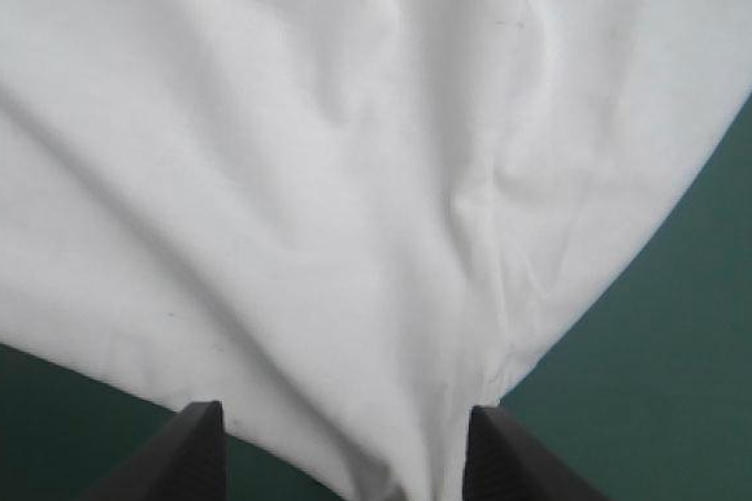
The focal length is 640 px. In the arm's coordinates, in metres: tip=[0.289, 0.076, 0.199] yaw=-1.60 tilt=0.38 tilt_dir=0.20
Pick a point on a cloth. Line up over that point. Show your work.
Cloth: at (329, 217)
Spot straight below the gripper: (366, 374)
Error right in the picture: about -0.016 m
Error up in the picture: about 0.057 m
Picture right, in the arm's axes = (cos(yaw), sin(yaw)) = (cos(-1.60), sin(-1.60)) = (-0.029, -1.000)
Picture up, in the arm's axes = (-sin(yaw), cos(yaw)) = (1.000, -0.029)
Move = error right * picture right + error up * picture up = -0.016 * (-0.029, -1.000) + 0.057 * (1.000, -0.029) = (0.057, 0.014) m
Target = tip + move = (0.289, 0.076) + (0.057, 0.014) = (0.346, 0.090) m
Length of the move = sqrt(0.057^2 + 0.014^2) = 0.059 m
Lined up before the move (within 0.02 m)? 0.059 >= 0.02, so no
